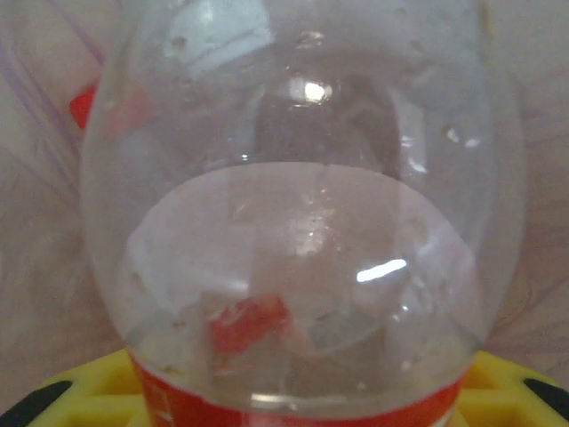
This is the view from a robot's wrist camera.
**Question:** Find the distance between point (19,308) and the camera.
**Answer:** 15.8 cm

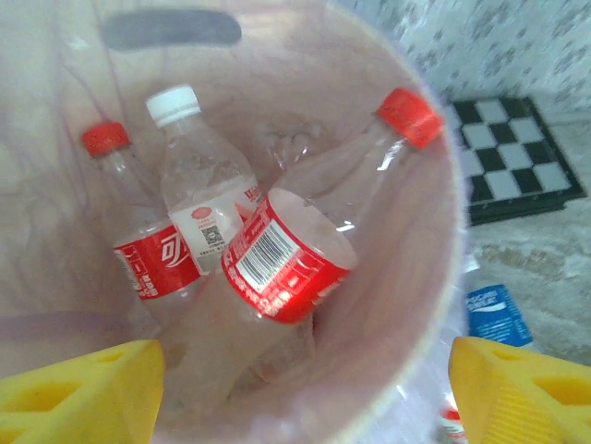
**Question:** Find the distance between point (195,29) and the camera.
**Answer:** 23.6 cm

